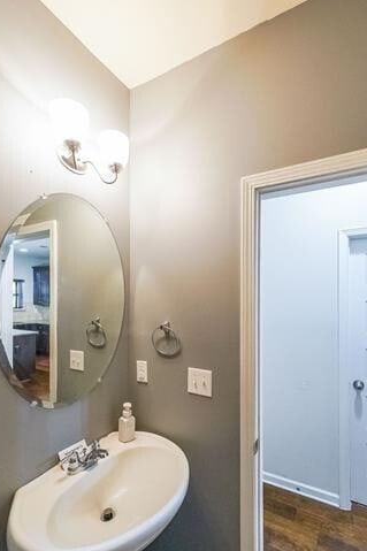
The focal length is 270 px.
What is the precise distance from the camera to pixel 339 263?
6.45ft

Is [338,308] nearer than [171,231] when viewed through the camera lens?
No

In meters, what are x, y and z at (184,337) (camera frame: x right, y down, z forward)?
(0.01, 0.30, 1.26)

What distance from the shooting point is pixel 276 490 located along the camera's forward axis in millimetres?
2081

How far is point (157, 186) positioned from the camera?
4.65 ft

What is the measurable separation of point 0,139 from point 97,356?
36.4 inches

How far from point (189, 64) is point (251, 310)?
122cm

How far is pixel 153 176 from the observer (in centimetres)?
143

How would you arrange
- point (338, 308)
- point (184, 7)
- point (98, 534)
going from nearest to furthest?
point (98, 534) < point (184, 7) < point (338, 308)

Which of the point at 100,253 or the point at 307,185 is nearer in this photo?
the point at 307,185

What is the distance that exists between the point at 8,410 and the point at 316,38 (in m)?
1.76

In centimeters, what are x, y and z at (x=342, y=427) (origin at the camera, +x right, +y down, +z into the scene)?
(120, 115, 188)

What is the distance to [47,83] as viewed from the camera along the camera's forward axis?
45.4 inches

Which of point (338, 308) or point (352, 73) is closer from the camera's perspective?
point (352, 73)

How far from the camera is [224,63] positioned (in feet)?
4.10

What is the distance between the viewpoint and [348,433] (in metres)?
1.88

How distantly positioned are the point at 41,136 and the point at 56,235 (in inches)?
14.8

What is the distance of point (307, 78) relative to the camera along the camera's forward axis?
3.42 feet

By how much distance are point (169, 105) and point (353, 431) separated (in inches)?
98.6

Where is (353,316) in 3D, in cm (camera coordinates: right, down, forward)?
(132, 32, 196)

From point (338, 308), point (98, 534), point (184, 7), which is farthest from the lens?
point (338, 308)

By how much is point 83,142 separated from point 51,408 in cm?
109

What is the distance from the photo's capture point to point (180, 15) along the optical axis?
118 cm
